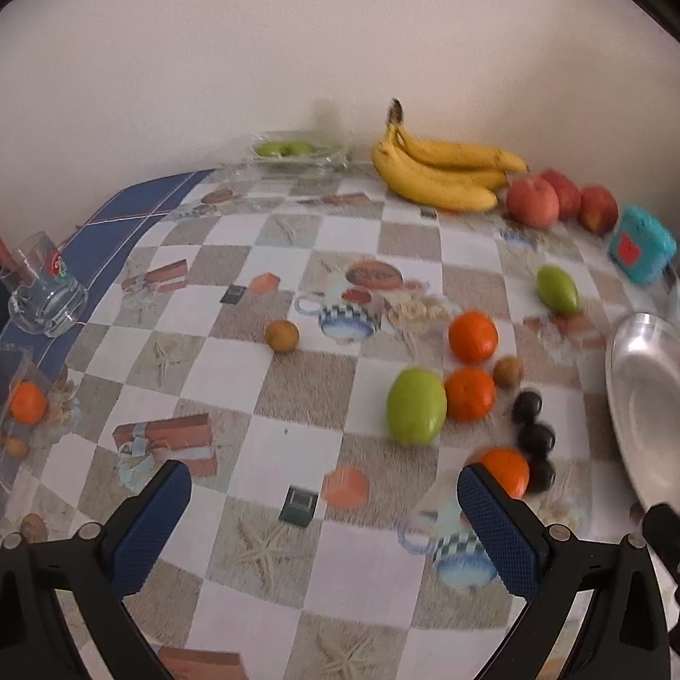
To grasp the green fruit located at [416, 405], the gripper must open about 1.5 in.
